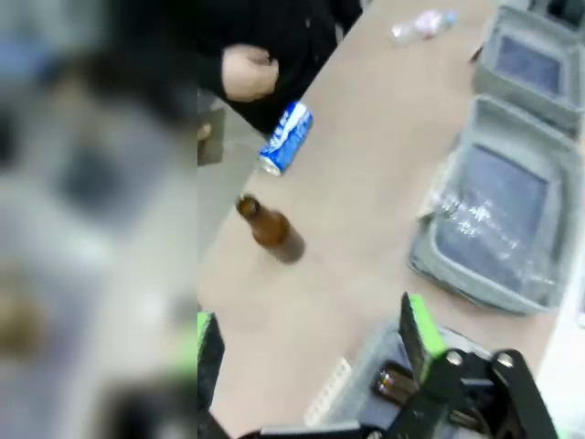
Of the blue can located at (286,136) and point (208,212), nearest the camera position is the blue can located at (286,136).
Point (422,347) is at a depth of 10.6cm.
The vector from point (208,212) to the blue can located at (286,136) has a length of 115.4cm.
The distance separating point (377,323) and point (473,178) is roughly 28.5cm.
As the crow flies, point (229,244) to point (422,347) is 48.9cm.
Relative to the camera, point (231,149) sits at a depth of 173.7cm.
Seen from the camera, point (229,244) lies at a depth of 56.9cm.
